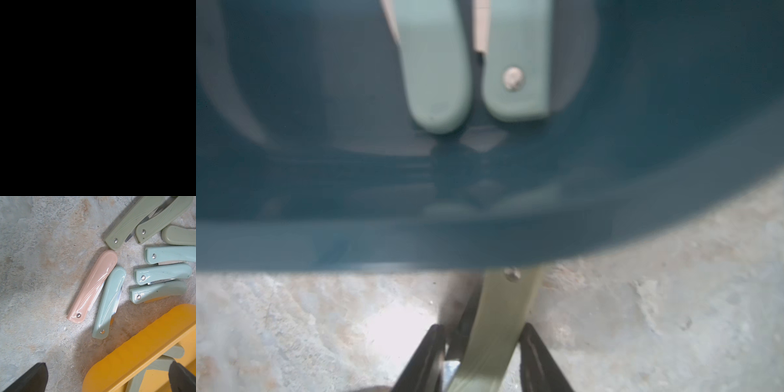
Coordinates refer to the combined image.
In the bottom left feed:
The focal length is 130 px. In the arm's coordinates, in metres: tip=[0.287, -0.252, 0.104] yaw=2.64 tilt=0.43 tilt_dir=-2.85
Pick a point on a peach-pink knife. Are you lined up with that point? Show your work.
Peach-pink knife: at (93, 287)
Where the gripper would land: (88, 320)
Offset right in the picture ~ 0.005 m
Offset up in the picture ~ 0.044 m
Picture right, in the arm's axes = (cos(yaw), sin(yaw)) = (cos(2.64), sin(2.64)) = (-0.877, 0.481)
Picture up, in the arm's axes = (-sin(yaw), cos(yaw)) = (-0.481, -0.877)
Move = offset right * picture right + offset up * picture up = 0.005 * (-0.877, 0.481) + 0.044 * (-0.481, -0.877) = (-0.026, -0.036) m
New position = tip + move = (0.287, -0.252) + (-0.026, -0.036) = (0.261, -0.288) m
Length of the move = sqrt((-0.026)**2 + (-0.036)**2) = 0.044 m
Lined up (within 0.02 m)? 0.044 >= 0.02, so no
